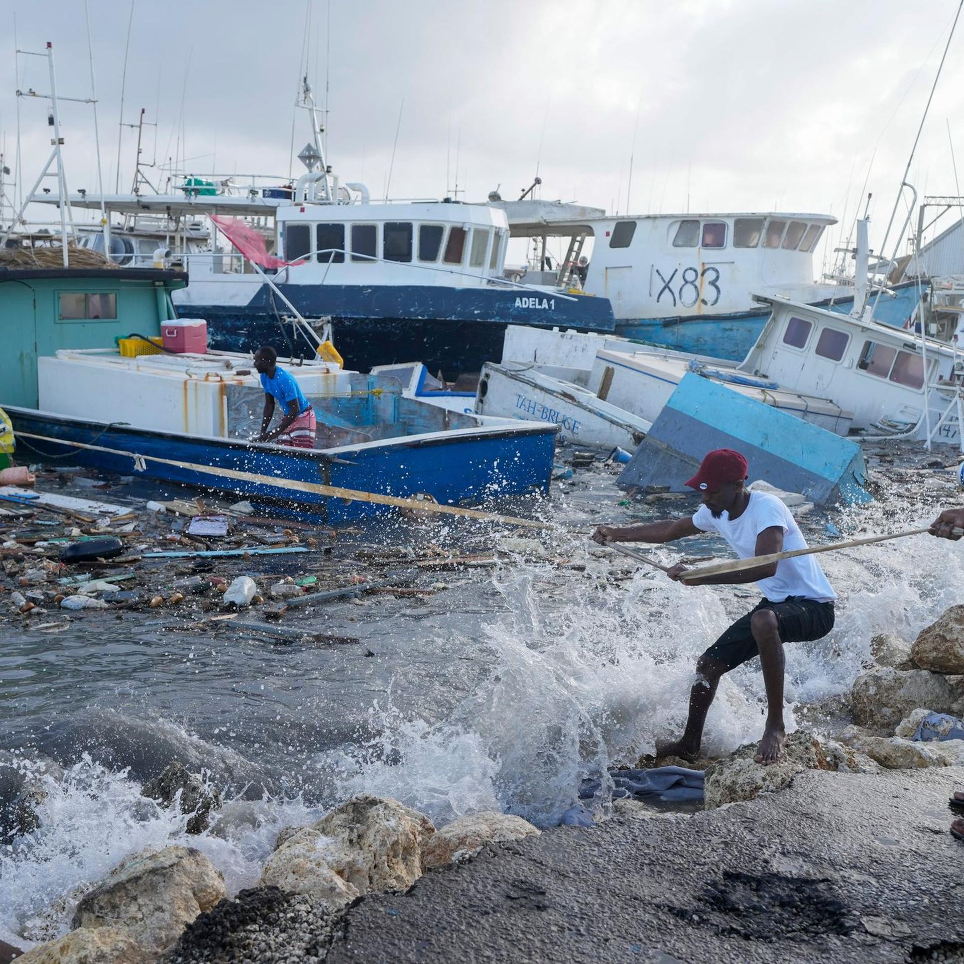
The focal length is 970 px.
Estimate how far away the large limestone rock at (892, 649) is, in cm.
592.2
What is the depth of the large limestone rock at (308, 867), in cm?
308.4
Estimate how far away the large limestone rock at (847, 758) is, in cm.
397.5
